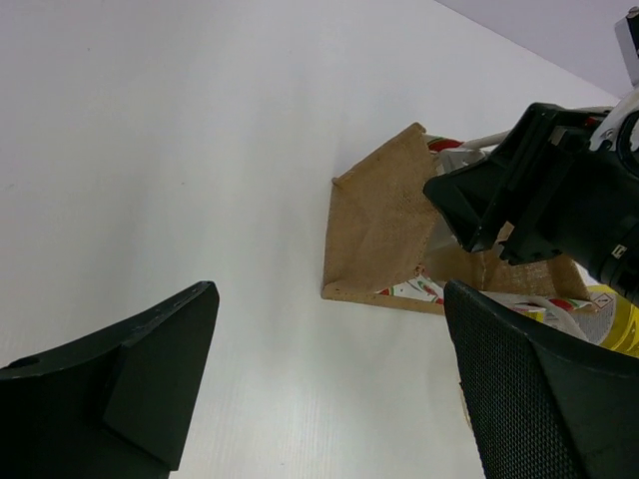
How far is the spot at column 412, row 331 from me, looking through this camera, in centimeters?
roughly 45.4 centimeters
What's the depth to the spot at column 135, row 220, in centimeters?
roughly 35.9 centimeters
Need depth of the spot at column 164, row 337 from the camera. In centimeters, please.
roughly 10.4 centimeters
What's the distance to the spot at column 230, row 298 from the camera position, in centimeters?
roughly 37.7 centimeters
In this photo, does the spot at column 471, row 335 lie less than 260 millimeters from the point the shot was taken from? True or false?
true
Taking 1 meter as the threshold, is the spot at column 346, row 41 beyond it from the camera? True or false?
false
